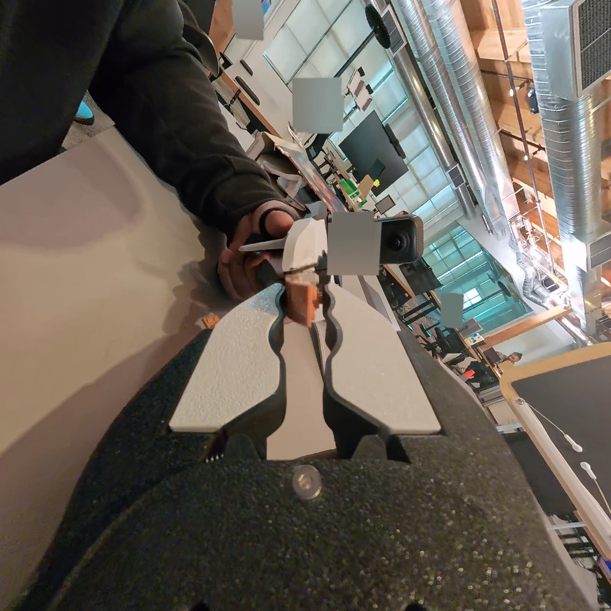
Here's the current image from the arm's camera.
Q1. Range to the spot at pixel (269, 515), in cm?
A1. 4.5 centimetres

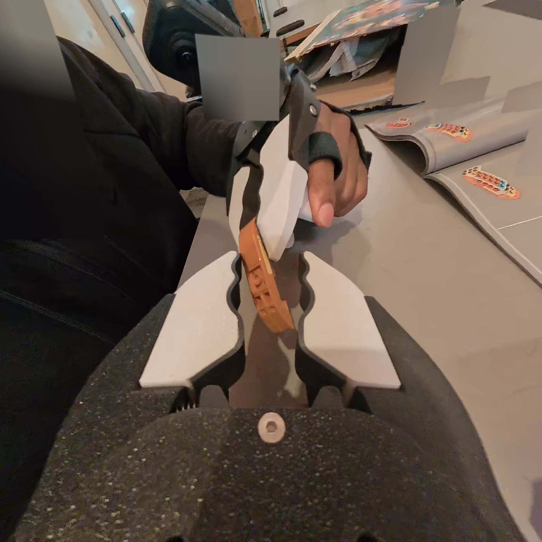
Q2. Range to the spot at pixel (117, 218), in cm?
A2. 22.1 centimetres

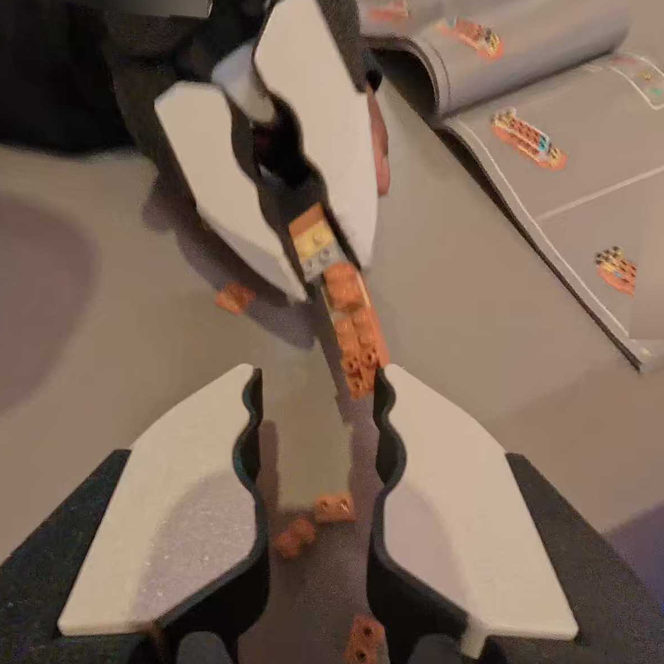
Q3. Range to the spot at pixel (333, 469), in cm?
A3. 19.2 centimetres

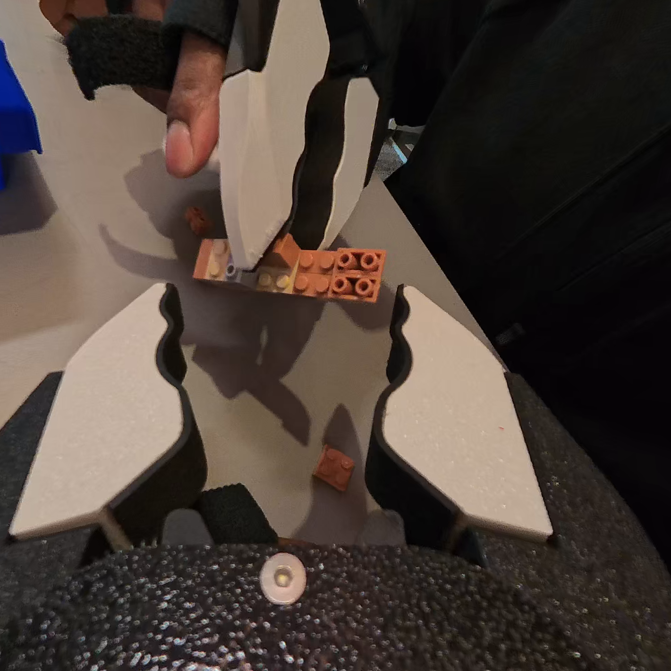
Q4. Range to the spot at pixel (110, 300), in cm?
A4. 17.6 centimetres

